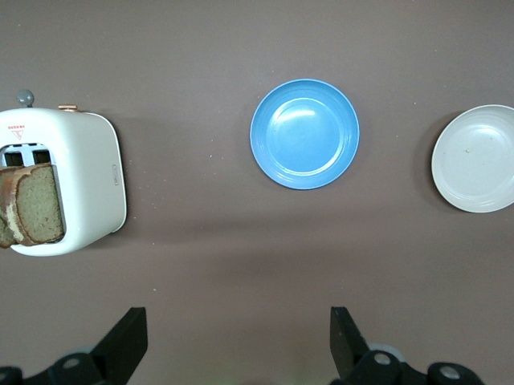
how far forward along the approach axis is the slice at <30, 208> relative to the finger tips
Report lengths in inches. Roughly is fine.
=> approximately 10 inches
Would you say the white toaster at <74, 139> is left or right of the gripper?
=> left
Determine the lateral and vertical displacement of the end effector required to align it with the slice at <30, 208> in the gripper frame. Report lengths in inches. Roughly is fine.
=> 12 inches left; 1 inch up
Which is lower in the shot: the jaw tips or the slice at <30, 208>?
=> the jaw tips
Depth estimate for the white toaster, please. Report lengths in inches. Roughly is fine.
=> approximately 18 inches
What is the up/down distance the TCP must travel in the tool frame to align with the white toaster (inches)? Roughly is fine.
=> 5 inches up
